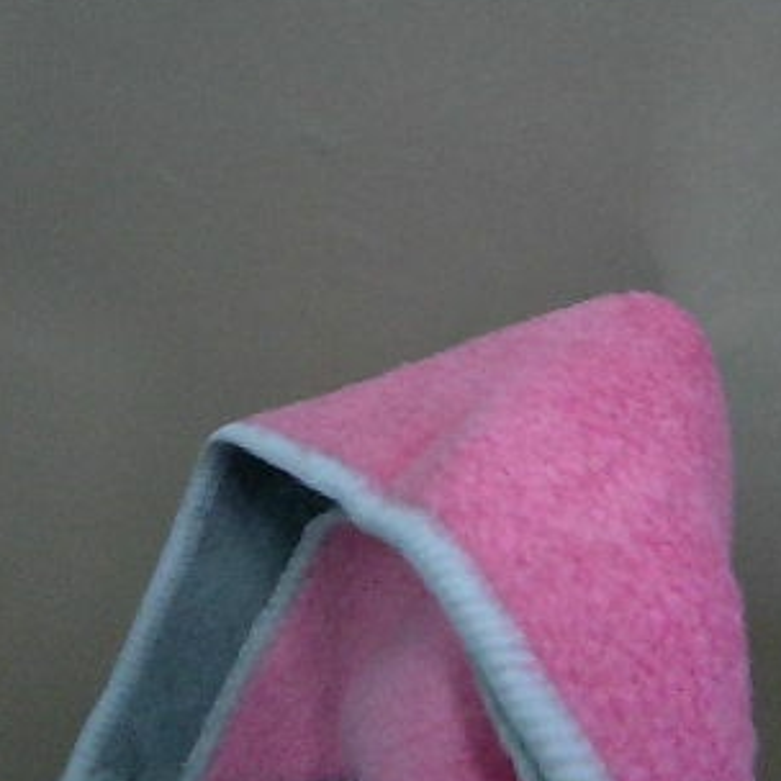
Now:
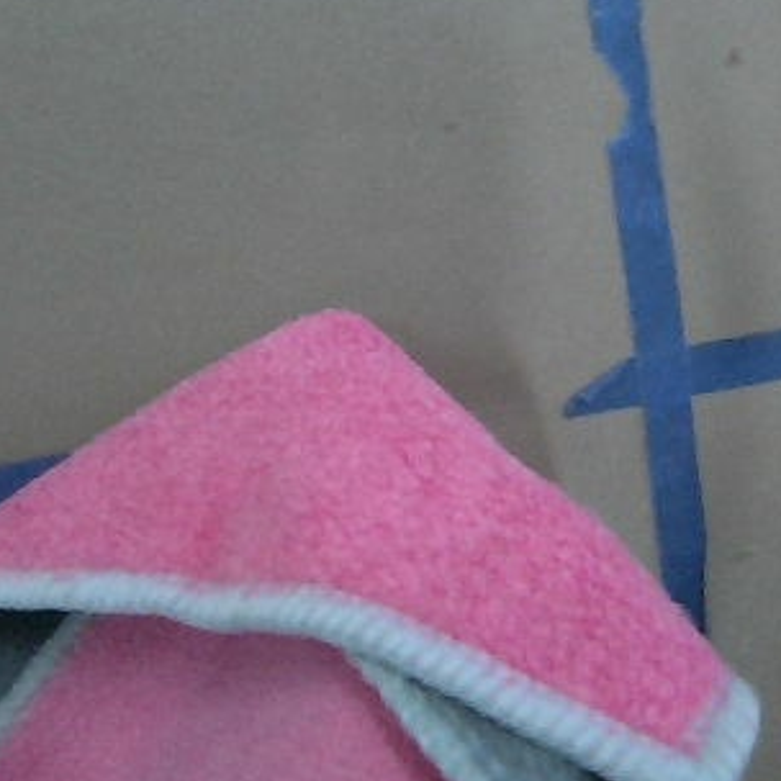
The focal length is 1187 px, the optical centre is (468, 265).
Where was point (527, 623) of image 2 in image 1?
moved
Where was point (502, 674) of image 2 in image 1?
moved
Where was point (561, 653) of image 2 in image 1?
moved
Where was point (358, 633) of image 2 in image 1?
moved
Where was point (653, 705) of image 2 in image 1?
moved
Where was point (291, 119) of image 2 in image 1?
out of view
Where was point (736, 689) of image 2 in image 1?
moved
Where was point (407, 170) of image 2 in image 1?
out of view
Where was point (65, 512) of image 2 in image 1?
moved
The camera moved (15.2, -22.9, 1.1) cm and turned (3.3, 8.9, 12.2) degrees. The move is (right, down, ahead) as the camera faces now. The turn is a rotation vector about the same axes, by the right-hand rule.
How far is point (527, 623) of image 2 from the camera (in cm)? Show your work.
Same point in image 1: it moved, so can't triangulate
Estimated depth ≈ 15.7 cm
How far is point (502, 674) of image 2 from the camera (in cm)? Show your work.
Same point in image 1: it moved, so can't triangulate
Estimated depth ≈ 15.2 cm
